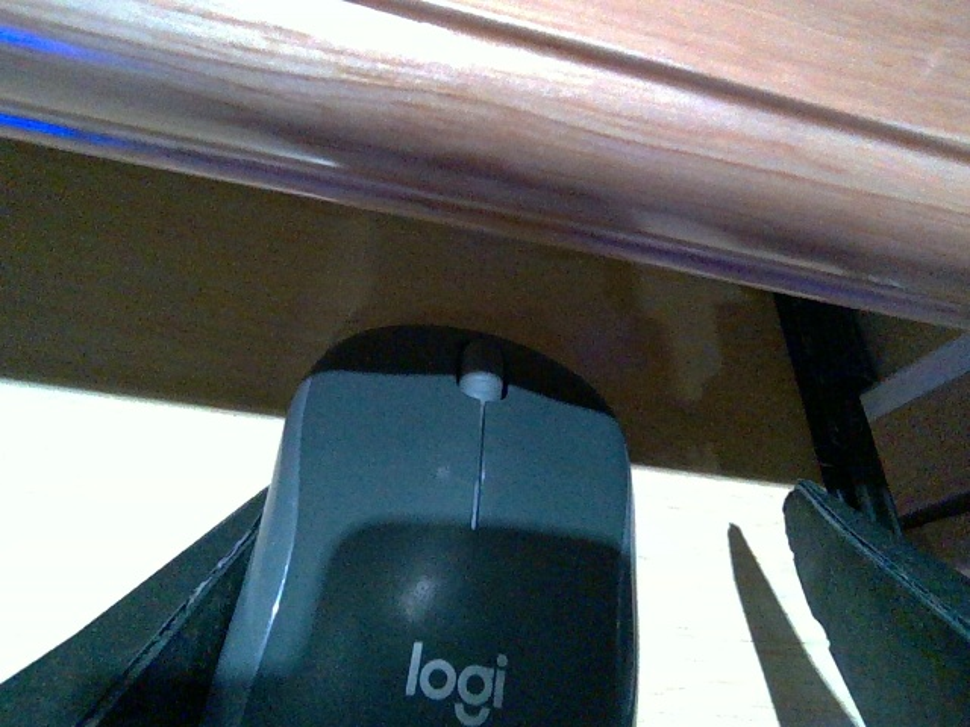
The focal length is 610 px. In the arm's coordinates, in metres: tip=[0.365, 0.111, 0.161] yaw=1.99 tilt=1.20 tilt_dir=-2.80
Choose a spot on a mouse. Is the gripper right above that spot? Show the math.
Mouse: at (446, 562)
Going straight down, the gripper lands at: (532, 505)
Gap right in the image ~ -0.015 m
Gap up in the image ~ -0.015 m
Image right, in the arm's axes = (cos(yaw), sin(yaw)) = (cos(1.99), sin(1.99)) = (-0.407, 0.913)
Image up, in the arm's axes = (-sin(yaw), cos(yaw)) = (-0.913, -0.407)
Move = gap right * image right + gap up * image up = -0.015 * (-0.407, 0.913) + (-0.015) * (-0.913, -0.407) = (0.020, -0.008) m
Target = tip + move = (0.365, 0.111) + (0.020, -0.008) = (0.385, 0.103) m
Length of the move = sqrt(0.020**2 + (-0.008)**2) = 0.022 m
Lined up (within 0.02 m)? 0.022 >= 0.02, so no
